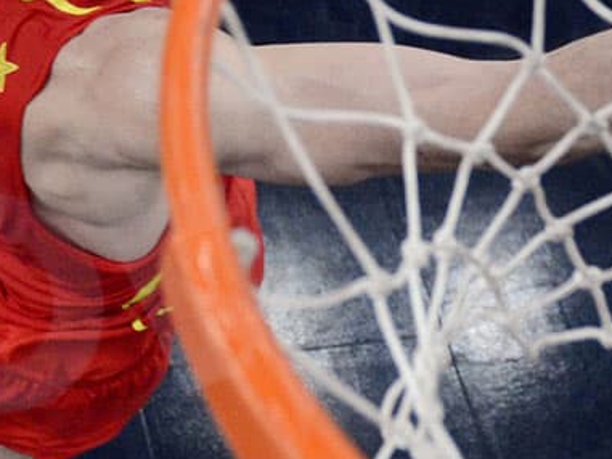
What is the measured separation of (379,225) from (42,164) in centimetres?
145

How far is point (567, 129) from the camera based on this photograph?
2311 millimetres

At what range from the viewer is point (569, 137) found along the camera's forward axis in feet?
7.39

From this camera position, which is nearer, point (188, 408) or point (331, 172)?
point (331, 172)

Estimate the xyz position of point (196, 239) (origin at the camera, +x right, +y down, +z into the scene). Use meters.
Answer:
(-0.10, 0.01, 1.61)

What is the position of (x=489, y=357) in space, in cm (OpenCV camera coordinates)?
(39, 27, 390)

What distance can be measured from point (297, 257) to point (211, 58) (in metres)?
2.19

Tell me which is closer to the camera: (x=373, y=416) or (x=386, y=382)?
(x=373, y=416)

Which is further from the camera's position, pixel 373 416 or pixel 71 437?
pixel 71 437

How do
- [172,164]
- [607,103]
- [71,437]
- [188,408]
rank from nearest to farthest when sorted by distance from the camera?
1. [172,164]
2. [607,103]
3. [71,437]
4. [188,408]

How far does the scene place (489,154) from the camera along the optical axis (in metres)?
2.26

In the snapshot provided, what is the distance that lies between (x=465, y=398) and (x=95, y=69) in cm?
157

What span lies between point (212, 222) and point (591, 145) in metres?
0.94

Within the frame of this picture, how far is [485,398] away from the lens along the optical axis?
3.84 metres

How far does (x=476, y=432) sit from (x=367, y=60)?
5.01 feet

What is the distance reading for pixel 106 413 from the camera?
3177 mm

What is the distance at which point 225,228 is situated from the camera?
5.32ft

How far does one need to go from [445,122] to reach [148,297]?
0.90m

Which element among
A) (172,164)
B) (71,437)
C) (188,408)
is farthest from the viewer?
(188,408)

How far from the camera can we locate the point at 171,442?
146 inches

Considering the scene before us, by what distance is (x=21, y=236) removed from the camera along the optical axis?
9.60 ft

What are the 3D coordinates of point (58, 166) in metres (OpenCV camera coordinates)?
(-0.38, -0.10, 2.67)

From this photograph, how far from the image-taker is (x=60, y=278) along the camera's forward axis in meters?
2.97
